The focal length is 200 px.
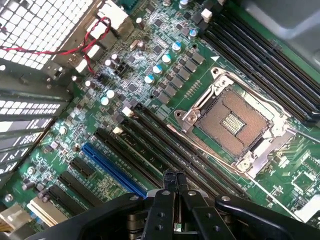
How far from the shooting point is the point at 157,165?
202 millimetres

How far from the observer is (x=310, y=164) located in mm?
193

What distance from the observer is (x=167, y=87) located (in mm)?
193

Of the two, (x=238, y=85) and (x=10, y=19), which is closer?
(x=10, y=19)

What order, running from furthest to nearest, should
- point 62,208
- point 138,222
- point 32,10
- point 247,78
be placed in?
point 62,208, point 247,78, point 32,10, point 138,222

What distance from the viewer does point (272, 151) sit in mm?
187

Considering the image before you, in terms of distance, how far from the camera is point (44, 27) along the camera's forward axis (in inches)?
5.51

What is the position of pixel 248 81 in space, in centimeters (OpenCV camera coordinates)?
(8.7, -4.0, 19.3)

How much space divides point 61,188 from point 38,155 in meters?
0.044

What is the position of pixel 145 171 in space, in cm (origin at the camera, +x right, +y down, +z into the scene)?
(-1.4, 4.9, 19.6)

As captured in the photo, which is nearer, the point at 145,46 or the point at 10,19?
the point at 10,19

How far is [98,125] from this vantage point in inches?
8.16

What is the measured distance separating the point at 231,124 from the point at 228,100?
24mm

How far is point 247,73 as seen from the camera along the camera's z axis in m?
0.188

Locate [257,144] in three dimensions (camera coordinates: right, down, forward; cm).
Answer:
(9.6, 2.2, 19.3)

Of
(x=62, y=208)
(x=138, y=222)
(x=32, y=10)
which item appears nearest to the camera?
(x=138, y=222)

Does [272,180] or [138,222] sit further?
[272,180]

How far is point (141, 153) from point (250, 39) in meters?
0.155

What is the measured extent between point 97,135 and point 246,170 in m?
0.152

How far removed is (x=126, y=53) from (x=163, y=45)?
1.52 inches

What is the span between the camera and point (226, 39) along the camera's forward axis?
18.8cm

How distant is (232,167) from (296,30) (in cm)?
13.6

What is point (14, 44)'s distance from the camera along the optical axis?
130mm
